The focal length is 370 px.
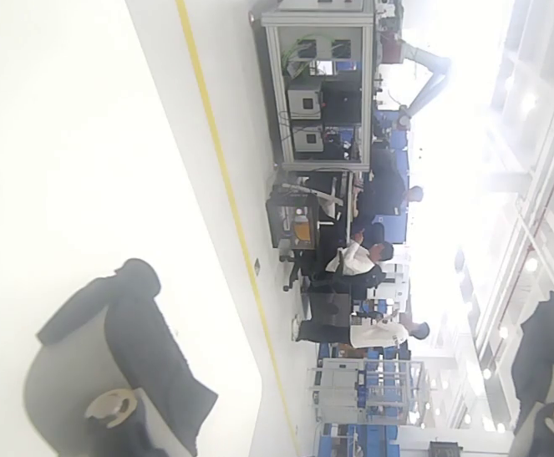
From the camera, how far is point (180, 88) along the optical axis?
2.064 m

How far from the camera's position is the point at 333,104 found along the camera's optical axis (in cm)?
366.4

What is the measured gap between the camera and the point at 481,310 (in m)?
7.211

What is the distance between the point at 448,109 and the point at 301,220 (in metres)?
5.026

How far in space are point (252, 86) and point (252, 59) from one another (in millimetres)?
192

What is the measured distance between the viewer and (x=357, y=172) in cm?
362.7

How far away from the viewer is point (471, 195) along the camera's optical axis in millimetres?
6917

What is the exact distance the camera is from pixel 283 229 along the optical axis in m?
3.476

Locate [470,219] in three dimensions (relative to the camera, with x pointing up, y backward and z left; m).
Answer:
(0.183, -7.156, -4.027)

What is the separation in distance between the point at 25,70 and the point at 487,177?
7836 millimetres

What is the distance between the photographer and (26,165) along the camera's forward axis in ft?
1.165

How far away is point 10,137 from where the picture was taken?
1.131ft

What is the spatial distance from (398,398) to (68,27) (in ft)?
21.876

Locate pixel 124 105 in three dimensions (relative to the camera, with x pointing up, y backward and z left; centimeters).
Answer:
(12.5, -48.0, 15.4)

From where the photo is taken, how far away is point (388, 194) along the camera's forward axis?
3.791 metres

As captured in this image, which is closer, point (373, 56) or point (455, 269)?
point (373, 56)

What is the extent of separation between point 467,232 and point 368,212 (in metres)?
4.550

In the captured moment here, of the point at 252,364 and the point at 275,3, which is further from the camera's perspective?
the point at 275,3

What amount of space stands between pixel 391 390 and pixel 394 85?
15.580 ft

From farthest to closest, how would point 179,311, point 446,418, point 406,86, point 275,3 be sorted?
1. point 446,418
2. point 406,86
3. point 275,3
4. point 179,311

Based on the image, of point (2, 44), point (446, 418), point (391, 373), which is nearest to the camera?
point (2, 44)

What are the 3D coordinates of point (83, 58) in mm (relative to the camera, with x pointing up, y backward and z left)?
(150, -424, 169)

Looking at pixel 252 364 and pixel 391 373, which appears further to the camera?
pixel 391 373
